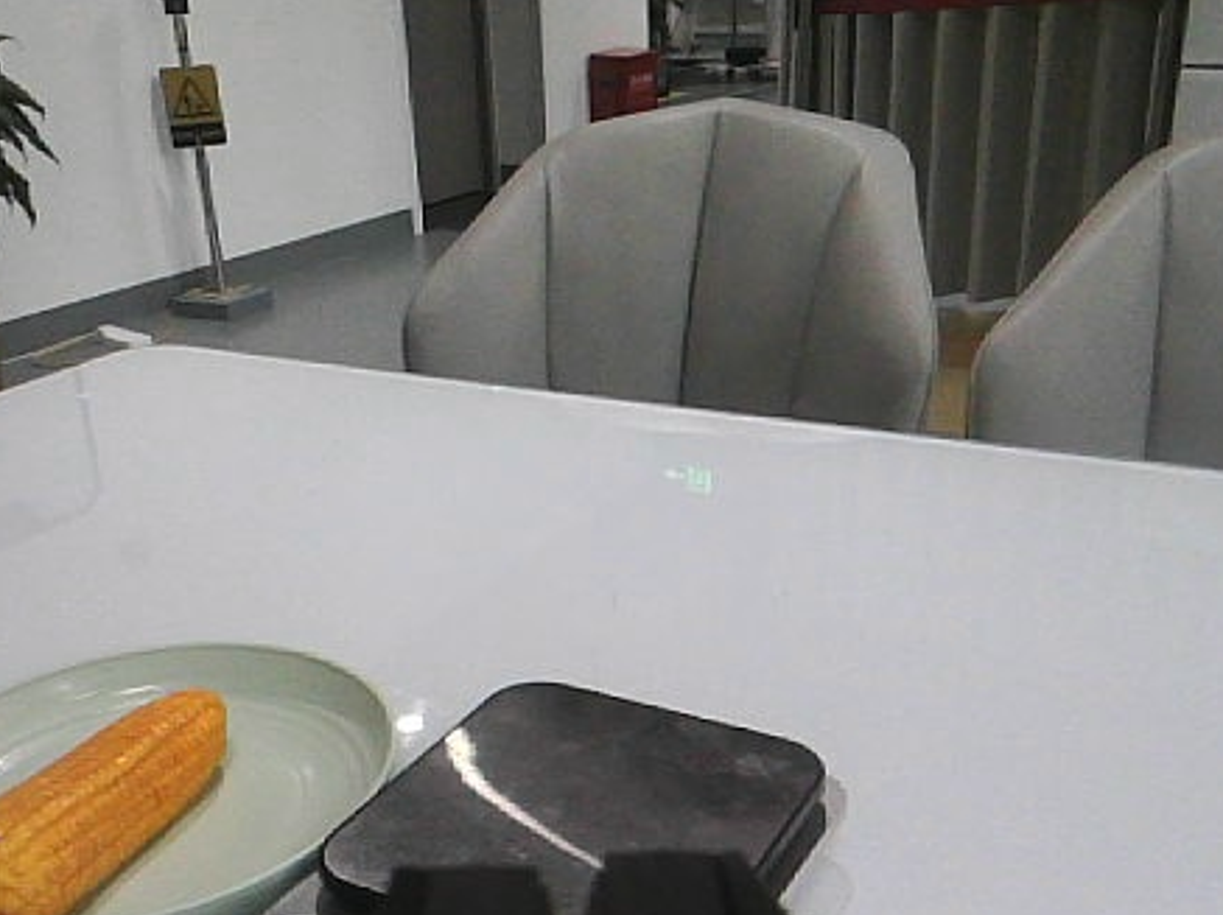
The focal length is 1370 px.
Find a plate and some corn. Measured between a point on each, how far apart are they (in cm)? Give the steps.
Plate: at (312, 742), depth: about 57.3 cm
Corn: at (46, 843), depth: about 46.6 cm
Offset in the image plane: about 7.5 cm
Depth offset = 57.3 - 46.6 = 10.7 cm
Distance = sqrt(offset in the image plane^2 + depth offset^2) = sqrt(7.5^2 + 10.7^2) = 13.1 cm
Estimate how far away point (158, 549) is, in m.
0.802
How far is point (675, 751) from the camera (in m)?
0.499
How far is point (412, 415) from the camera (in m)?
1.008
